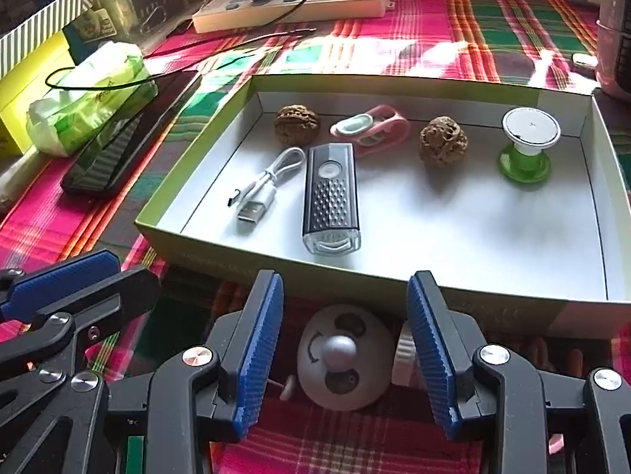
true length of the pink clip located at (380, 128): 4 centimeters
